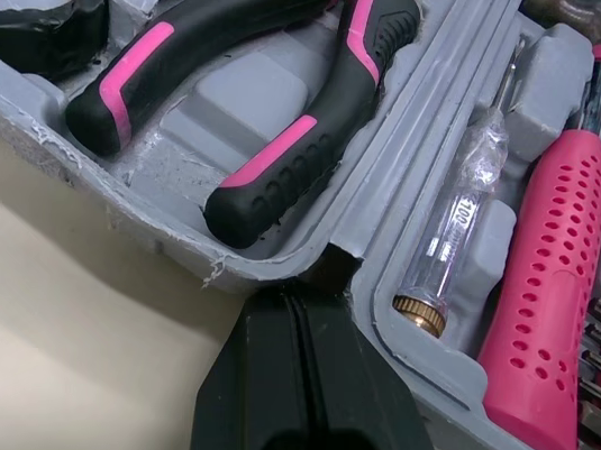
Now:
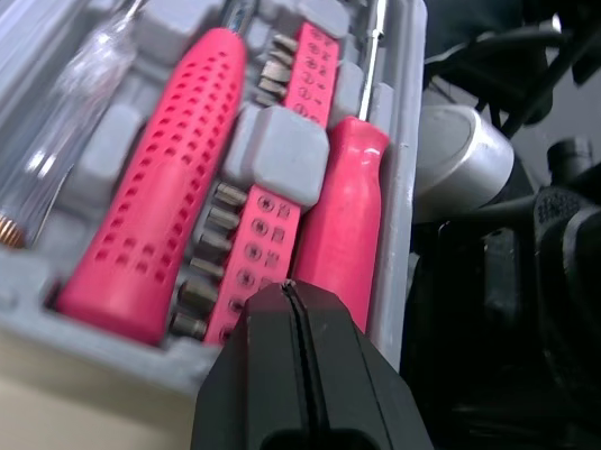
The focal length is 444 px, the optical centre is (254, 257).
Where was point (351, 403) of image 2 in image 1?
on the gripper
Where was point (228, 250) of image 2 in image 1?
out of view
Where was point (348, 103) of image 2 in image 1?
out of view
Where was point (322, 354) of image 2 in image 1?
on the gripper
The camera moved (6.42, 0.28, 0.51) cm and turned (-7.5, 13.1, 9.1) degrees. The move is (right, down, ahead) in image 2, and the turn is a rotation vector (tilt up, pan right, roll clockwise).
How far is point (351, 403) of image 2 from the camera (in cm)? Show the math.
Same point in image 1: it moves with the camera, so can't triangulate
Depth ≈ 6.1 cm
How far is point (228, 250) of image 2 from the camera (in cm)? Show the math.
Same point in image 1: out of view, so can't triangulate
Depth ≈ 11.3 cm
